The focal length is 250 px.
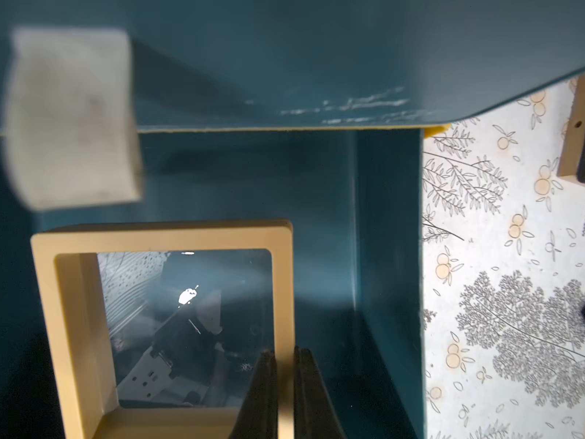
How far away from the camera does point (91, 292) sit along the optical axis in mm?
91

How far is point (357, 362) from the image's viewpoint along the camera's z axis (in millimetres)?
162

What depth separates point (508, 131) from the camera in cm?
17.5

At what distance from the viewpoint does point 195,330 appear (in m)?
0.14

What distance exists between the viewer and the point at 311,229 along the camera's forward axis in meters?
0.15

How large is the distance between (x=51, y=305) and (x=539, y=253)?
27.6 cm

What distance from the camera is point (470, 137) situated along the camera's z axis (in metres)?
0.17

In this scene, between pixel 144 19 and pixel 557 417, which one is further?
pixel 557 417

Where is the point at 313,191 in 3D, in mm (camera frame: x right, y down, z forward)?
(12, -16, 151)

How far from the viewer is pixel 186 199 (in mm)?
138

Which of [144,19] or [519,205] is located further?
[519,205]

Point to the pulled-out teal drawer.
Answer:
(385, 265)

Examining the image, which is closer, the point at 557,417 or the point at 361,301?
the point at 361,301

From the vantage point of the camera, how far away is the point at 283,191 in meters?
0.15

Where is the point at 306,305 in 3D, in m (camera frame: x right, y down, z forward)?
(0.009, 0.050, 0.153)

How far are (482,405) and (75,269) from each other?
257mm

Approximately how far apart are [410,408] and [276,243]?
0.351ft

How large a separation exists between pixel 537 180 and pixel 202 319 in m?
0.24
